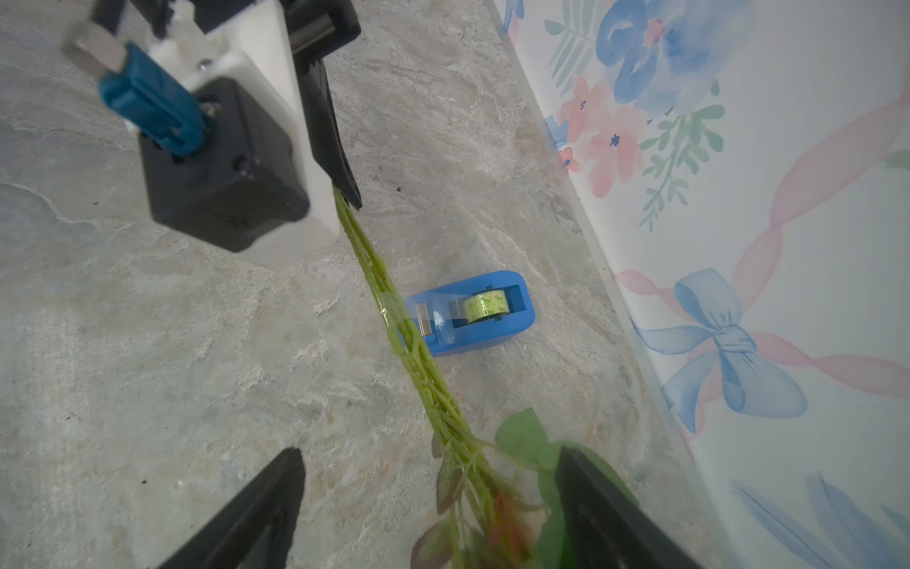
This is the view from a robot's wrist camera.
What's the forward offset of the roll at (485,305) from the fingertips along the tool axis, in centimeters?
About 16.7 centimeters

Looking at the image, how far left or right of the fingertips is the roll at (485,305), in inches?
1.5 inches to the right

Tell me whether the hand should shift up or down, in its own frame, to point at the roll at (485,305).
Down

